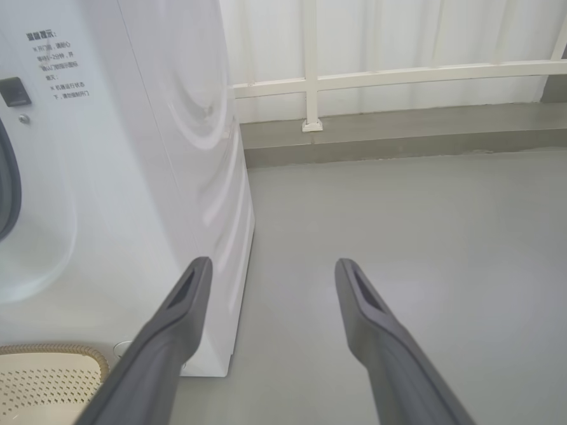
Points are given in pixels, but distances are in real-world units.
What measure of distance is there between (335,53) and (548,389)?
3.234 ft

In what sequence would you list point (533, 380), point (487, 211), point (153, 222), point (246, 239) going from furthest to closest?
point (487, 211) > point (246, 239) > point (533, 380) > point (153, 222)

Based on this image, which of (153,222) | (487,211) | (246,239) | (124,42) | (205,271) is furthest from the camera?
(487,211)

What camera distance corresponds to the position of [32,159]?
27.4cm

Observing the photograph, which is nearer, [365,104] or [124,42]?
[124,42]

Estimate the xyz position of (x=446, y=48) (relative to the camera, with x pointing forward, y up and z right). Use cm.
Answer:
(102.2, 50.1, 49.7)

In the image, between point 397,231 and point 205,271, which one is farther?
point 397,231

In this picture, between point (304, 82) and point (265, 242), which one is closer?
point (265, 242)

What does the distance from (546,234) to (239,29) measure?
96.7 cm

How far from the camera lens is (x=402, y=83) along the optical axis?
1.043 m

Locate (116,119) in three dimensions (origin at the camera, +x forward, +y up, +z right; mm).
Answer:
(235, 71, -127)

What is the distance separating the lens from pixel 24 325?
15.56 inches

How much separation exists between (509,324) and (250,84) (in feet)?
3.079

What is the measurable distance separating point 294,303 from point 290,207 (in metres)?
0.335

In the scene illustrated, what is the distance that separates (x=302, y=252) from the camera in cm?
72.1

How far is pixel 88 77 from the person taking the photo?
219 millimetres

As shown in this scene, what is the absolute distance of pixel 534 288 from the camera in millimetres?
583

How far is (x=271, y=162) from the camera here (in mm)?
1069

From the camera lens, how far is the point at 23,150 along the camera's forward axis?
0.882 feet

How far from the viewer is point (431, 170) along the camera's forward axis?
96.5 centimetres

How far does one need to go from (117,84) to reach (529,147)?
1.169 m

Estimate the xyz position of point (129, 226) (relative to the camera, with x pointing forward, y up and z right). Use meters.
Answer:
(0.292, -0.013, -0.149)

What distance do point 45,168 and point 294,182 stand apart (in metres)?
0.752
